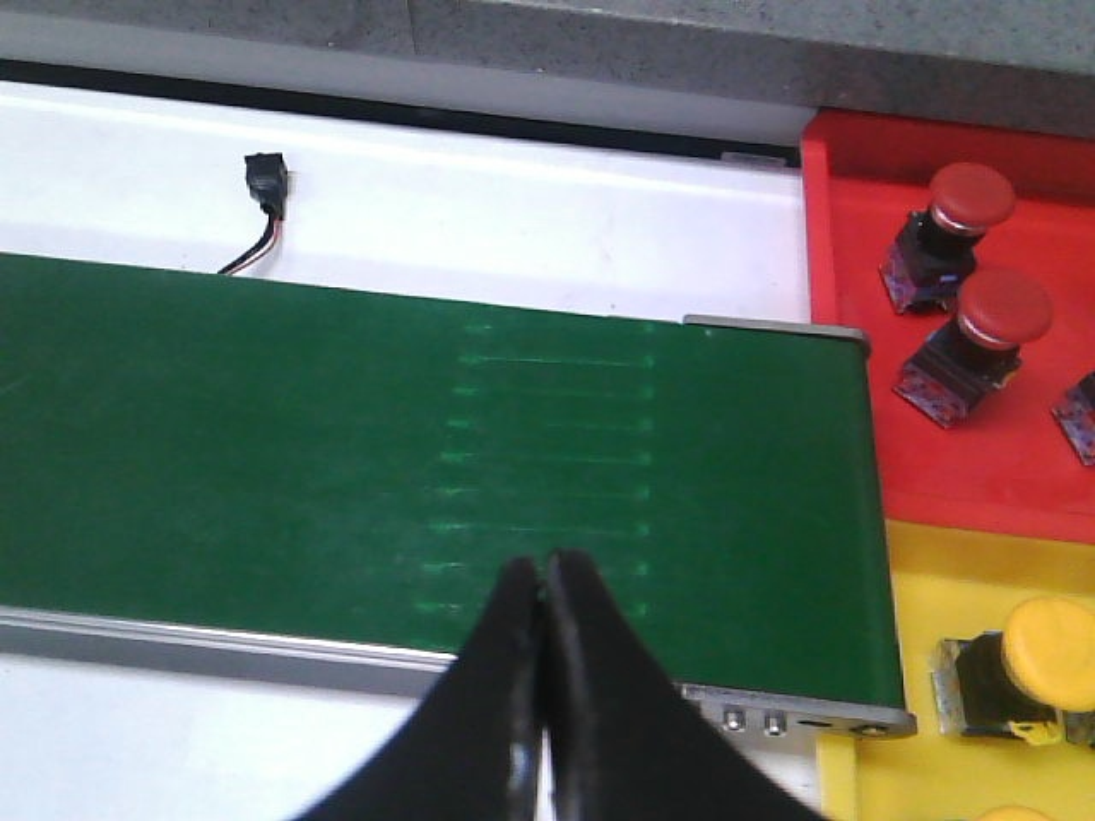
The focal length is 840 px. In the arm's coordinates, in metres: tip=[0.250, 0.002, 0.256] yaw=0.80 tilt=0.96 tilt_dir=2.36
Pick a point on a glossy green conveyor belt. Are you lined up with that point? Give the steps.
Glossy green conveyor belt: pixel (245, 454)
Going straight down, the gripper lands at: (558, 815)
Gap right in the picture ≈ -0.115 m
Gap up in the picture ≈ 0.123 m
Picture right, in the arm's axes = (cos(yaw), sin(yaw)) = (cos(0.80), sin(0.80)) = (0.697, 0.717)
Picture up, in the arm's axes = (-sin(yaw), cos(yaw)) = (-0.717, 0.697)
Move = gap right · picture right + gap up · picture up = -0.115 · (0.697, 0.717) + 0.123 · (-0.717, 0.697) = (-0.168, 0.003) m
Target = tip + move = (0.250, 0.002) + (-0.168, 0.003) = (0.082, 0.005) m
Length of the move = √((-0.168)² + 0.003²) = 0.168 m
Lined up (within 0.02 m)? 0.168 ≥ 0.02, so no
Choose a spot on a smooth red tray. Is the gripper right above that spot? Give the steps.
Smooth red tray: pixel (1001, 471)
Going straight down, the gripper lands at: (558, 815)
Gap right in the picture ≈ 0.212 m
Gap up in the picture ≈ 0.152 m
Picture right, in the arm's axes = (cos(yaw), sin(yaw)) = (cos(0.80), sin(0.80)) = (0.697, 0.717)
Picture up, in the arm's axes = (-sin(yaw), cos(yaw)) = (-0.717, 0.697)
Move = gap right · picture right + gap up · picture up = 0.212 · (0.697, 0.717) + 0.152 · (-0.717, 0.697) = (0.039, 0.258) m
Target = tip + move = (0.250, 0.002) + (0.039, 0.258) = (0.289, 0.260) m
Length of the move = √(0.039² + 0.258²) = 0.261 m
Lined up (within 0.02 m)? 0.261 ≥ 0.02, so no
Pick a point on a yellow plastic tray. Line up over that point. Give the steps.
Yellow plastic tray: pixel (960, 580)
Going straight down, the gripper lands at: (558, 815)
Gap right in the picture ≈ 0.178 m
Gap up in the picture ≈ 0.099 m
Picture right, in the arm's axes = (cos(yaw), sin(yaw)) = (cos(0.80), sin(0.80)) = (0.697, 0.717)
Picture up, in the arm's axes = (-sin(yaw), cos(yaw)) = (-0.717, 0.697)
Move = gap right · picture right + gap up · picture up = 0.178 · (0.697, 0.717) + 0.099 · (-0.717, 0.697) = (0.053, 0.197) m
Target = tip + move = (0.250, 0.002) + (0.053, 0.197) = (0.303, 0.199) m
Length of the move = √(0.053² + 0.197²) = 0.204 m
Lined up before the move (within 0.02 m)? 0.204 ≥ 0.02, so no
